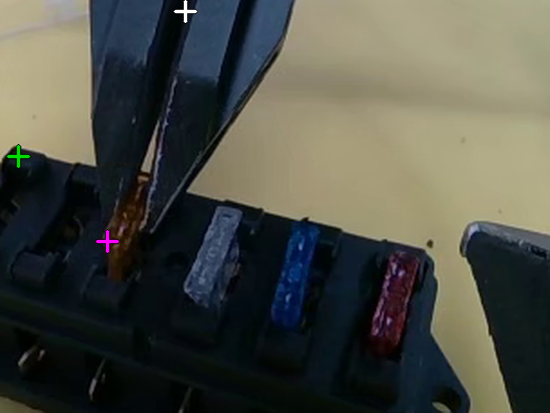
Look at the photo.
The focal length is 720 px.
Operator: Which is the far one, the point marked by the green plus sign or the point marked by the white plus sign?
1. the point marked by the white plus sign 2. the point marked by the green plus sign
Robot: 2
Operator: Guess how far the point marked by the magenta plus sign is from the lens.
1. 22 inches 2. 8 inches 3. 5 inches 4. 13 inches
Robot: 3
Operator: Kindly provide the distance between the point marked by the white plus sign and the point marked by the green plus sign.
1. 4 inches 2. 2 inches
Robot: 2
